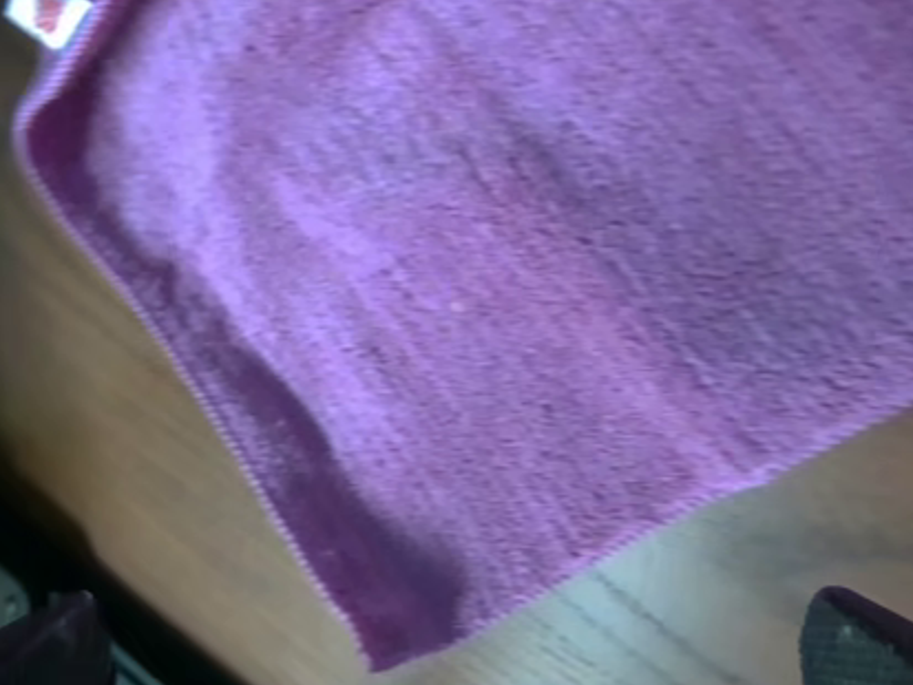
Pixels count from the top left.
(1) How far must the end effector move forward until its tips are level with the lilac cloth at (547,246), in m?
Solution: 0.094 m
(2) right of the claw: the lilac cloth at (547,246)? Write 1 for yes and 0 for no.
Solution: 1
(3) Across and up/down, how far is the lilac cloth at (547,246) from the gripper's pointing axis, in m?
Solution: 0.023 m to the right; 0.031 m up
